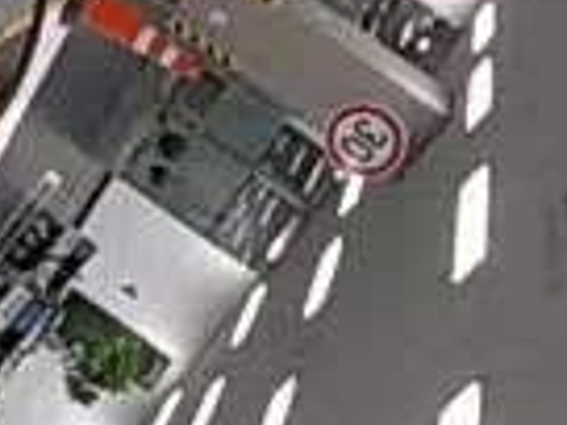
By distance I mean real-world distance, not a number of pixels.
[INFO] Euclidean distance point (214, 218) to point (277, 27): 2.83 m
[INFO] point (277, 27) depth estimate: 7.75 m
[INFO] point (214, 218) distance from viewpoint: 9.92 m
[INFO] point (168, 343) to point (122, 356) dist: 0.54 m
[INFO] estimated depth of point (68, 368): 9.66 m
[INFO] point (544, 214) to point (277, 285) dist: 5.27 m
[INFO] point (122, 356) depth value: 9.79 m
[INFO] point (544, 214) depth (from camera): 4.93 m
